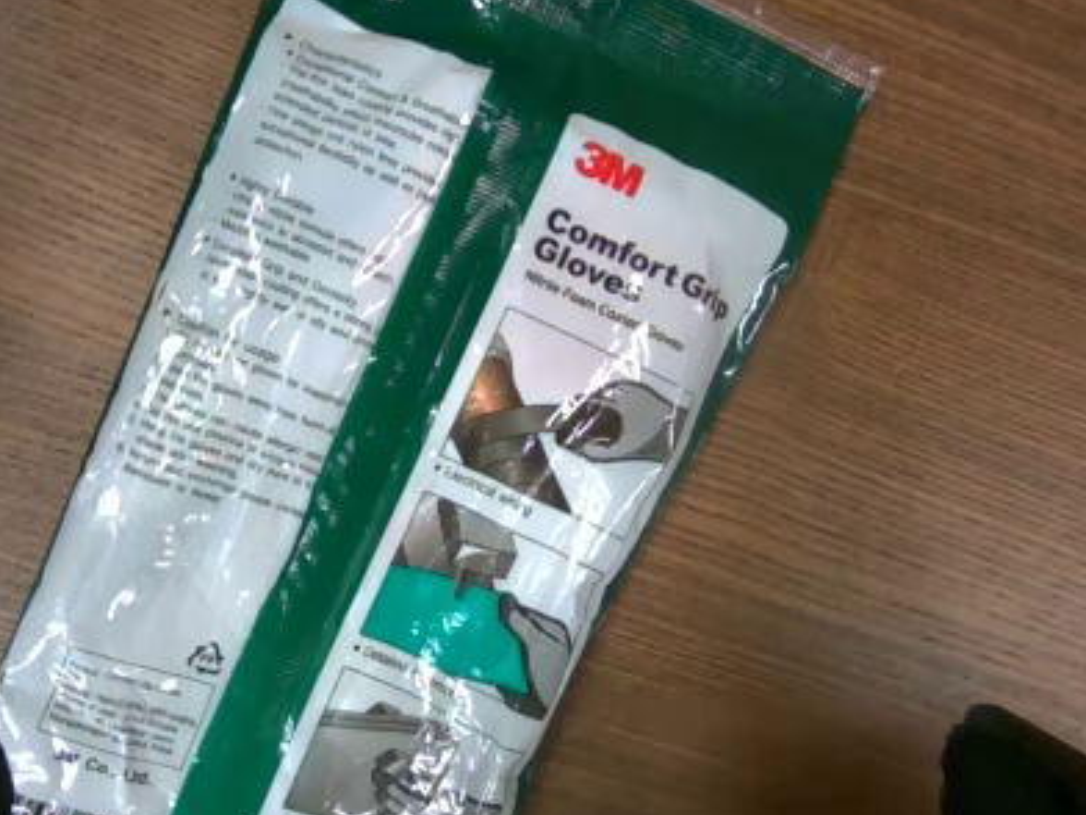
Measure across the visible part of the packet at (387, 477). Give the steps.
Actual span ≈ 12.6 cm
Endpoints: (126, 364), (619, 577)
Apparent span = sqrt((619 - 126)^2 + (577 - 364)^2) = 537 px
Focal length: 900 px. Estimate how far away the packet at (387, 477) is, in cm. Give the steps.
Distance = focal length * actual span / apparent span = 900 * 12.6 / 537 = 21.1 cm
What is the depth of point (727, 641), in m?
0.237
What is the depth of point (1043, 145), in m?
0.232
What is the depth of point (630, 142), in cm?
21.2
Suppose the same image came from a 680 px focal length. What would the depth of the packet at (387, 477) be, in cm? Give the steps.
Distance = focal length * actual span / apparent span = 680 * 12.6 / 537 = 16.0 cm
